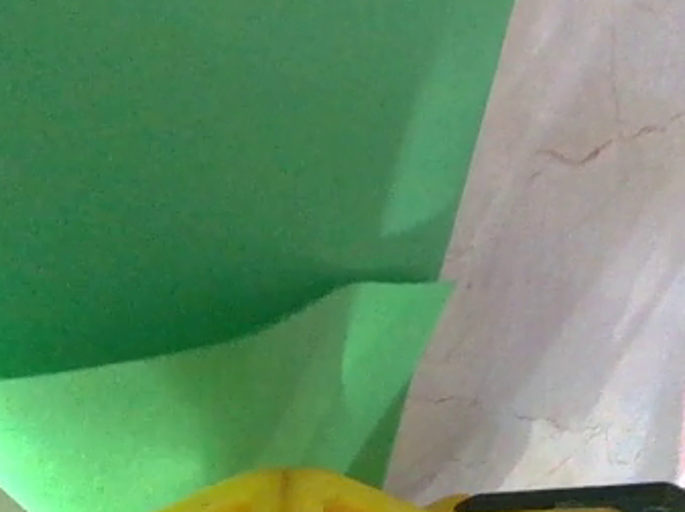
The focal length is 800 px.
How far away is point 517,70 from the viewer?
0.457 feet

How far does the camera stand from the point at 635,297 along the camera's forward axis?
21.1cm

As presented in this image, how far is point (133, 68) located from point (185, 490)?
5.5 centimetres

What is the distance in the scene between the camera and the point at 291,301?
0.112 metres

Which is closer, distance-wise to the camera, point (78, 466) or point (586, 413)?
point (78, 466)

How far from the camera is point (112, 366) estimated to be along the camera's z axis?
91 mm

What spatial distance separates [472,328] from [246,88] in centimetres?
7.7

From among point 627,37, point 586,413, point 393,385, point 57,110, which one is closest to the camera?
point 57,110

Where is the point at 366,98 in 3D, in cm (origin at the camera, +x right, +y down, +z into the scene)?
(0.3, -2.2, 11.2)

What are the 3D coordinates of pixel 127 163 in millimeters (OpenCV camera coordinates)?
(-24, -10, 87)

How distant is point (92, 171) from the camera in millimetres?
84

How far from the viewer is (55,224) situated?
82mm

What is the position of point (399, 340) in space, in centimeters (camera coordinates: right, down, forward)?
(0.9, 1.3, 13.1)

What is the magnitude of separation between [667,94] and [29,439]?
16.0 cm

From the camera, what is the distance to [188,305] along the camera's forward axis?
9.8 cm

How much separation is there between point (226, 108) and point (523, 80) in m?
0.067

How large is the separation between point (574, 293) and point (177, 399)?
4.39 inches

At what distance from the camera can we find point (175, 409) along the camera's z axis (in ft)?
0.325

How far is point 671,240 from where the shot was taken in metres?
0.219

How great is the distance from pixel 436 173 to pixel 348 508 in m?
0.063

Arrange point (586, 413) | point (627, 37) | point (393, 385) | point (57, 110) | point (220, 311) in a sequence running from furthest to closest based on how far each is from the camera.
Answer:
point (586, 413)
point (627, 37)
point (393, 385)
point (220, 311)
point (57, 110)

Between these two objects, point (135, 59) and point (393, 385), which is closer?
point (135, 59)

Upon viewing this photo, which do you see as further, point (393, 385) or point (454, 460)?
point (454, 460)
